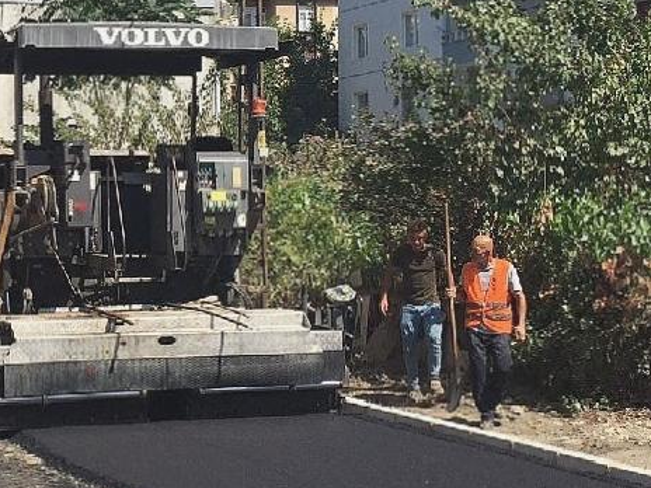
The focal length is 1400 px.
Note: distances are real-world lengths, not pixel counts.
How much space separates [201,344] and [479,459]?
7.65 feet

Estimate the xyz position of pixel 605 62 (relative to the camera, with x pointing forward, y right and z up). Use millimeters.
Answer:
(10442, 2069, 1343)

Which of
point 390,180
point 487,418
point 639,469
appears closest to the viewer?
point 639,469

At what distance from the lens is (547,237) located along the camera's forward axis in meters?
11.7

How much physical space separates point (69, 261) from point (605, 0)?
4.66 metres

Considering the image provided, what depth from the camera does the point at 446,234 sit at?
11.4m

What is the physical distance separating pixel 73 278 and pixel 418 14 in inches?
1484

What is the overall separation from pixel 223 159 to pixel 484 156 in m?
2.10

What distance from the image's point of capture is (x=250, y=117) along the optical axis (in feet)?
37.8

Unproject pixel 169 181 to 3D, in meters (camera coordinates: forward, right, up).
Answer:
(11.25, -1.26, 0.50)

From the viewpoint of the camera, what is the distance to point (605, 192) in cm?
1083

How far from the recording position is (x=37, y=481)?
855cm

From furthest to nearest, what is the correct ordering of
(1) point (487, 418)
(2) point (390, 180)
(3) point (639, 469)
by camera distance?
(2) point (390, 180) > (1) point (487, 418) > (3) point (639, 469)

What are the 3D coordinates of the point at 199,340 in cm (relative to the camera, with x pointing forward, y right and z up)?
(1036, -93, -71)

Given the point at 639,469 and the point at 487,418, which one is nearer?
the point at 639,469

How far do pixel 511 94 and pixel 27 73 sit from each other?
3.90 m

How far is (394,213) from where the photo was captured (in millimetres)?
12859

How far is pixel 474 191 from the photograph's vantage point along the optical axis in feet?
39.2

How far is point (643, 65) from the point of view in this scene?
1049cm

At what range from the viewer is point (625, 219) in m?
11.3

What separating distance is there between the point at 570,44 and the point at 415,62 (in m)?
1.53

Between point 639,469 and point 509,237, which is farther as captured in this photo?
point 509,237
